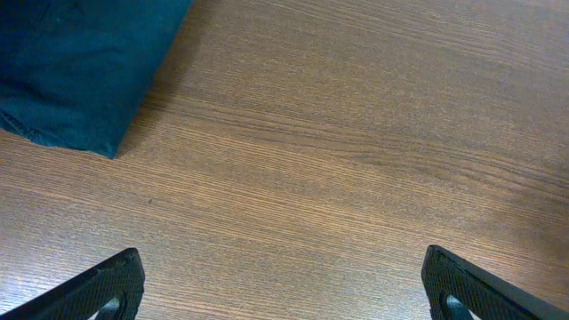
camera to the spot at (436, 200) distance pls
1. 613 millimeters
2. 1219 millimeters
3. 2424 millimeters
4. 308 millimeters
4. 308 millimeters
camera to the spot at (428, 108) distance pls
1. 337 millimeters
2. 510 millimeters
1. 337 millimeters
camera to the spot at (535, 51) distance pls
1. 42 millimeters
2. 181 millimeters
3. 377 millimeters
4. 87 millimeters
3. 377 millimeters
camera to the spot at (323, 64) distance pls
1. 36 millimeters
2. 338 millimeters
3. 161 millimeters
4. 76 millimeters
2. 338 millimeters
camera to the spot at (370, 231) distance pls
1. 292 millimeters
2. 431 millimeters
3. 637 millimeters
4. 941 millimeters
1. 292 millimeters
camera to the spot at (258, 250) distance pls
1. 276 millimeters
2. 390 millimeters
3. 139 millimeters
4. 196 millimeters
1. 276 millimeters
